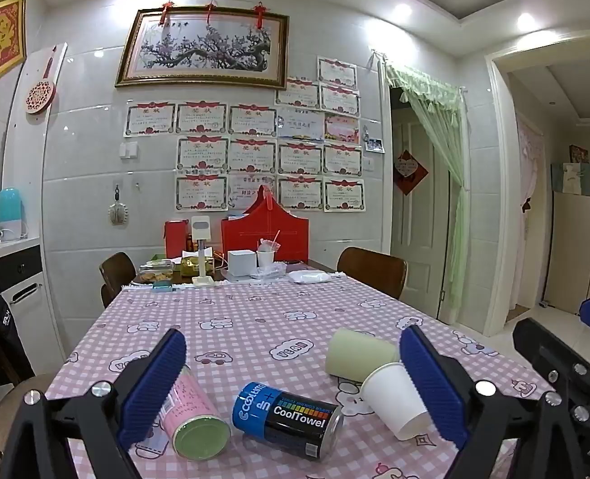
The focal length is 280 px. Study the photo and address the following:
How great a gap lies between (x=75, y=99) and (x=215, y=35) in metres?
0.884

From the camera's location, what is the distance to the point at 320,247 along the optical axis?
162.9 cm

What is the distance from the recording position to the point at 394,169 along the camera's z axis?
2.488 meters

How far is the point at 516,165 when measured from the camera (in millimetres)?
1705

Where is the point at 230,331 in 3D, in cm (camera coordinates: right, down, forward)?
(-14.1, 19.9, 57.0)

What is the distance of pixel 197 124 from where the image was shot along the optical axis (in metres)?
1.322

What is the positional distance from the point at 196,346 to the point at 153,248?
100.1 centimetres

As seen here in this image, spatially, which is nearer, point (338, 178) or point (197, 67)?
point (197, 67)

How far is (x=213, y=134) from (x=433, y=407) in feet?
4.918

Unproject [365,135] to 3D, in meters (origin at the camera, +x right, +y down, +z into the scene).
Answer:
(0.450, -0.668, 1.654)

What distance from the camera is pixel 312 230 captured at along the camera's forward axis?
1.600m

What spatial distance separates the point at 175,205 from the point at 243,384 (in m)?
1.163

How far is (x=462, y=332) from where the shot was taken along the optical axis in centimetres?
197.1

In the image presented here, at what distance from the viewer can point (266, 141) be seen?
4.776 ft

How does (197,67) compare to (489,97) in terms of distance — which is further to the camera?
(489,97)

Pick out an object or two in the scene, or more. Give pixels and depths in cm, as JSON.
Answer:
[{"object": "pink checked tablecloth", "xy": [244, 326], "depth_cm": 60.5}, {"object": "pale green cup", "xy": [359, 354], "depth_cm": 37.3}, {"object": "white paper cup", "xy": [395, 400], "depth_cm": 27.1}, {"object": "pink can", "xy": [194, 420], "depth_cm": 21.8}]

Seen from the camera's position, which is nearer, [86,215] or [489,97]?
[86,215]

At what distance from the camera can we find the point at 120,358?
40.8cm
